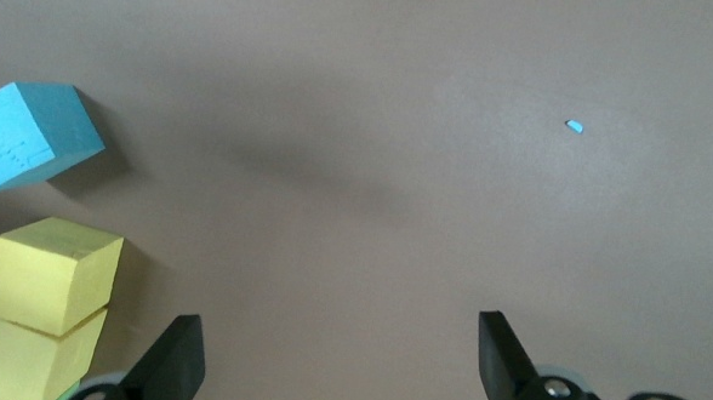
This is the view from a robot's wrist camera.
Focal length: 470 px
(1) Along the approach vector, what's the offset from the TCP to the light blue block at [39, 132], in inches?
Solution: Still 6.7 in.
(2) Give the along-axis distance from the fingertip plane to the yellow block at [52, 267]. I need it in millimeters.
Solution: It's 167 mm.
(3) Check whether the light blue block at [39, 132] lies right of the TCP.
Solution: no
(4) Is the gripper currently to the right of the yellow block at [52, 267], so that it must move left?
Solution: yes
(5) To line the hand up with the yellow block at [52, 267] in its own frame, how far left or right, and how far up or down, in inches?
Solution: You'd move 8.5 in left and 1.8 in down.
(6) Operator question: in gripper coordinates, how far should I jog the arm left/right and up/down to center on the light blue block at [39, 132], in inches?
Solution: Shift 8.7 in left and 2.0 in up.
